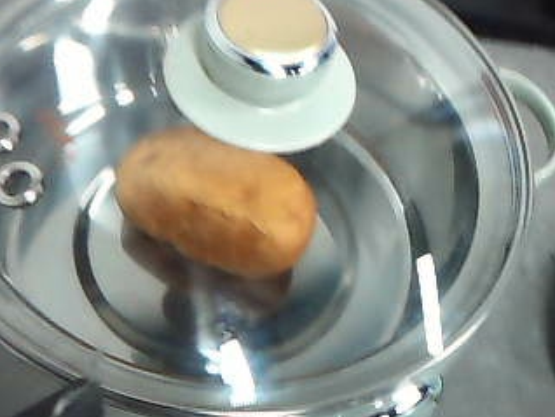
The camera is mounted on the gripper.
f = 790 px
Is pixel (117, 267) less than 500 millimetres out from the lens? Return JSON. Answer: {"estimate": true}
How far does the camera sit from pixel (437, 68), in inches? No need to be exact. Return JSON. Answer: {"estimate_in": 15}
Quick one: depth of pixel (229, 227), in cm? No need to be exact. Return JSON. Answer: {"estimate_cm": 35}
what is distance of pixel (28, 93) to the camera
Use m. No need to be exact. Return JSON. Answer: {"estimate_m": 0.35}
